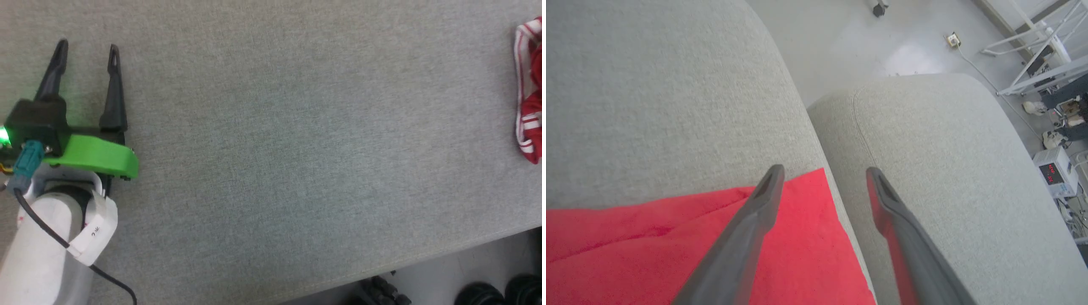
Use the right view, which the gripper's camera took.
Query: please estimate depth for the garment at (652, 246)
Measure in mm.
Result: 134 mm.
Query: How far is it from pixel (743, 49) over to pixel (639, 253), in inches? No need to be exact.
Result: 8 in.
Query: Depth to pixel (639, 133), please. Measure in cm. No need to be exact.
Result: 15 cm.
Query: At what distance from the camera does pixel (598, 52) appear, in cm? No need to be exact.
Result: 16 cm.
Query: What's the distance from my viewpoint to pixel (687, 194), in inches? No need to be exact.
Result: 6 in.
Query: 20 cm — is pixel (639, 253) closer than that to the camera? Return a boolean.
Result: True
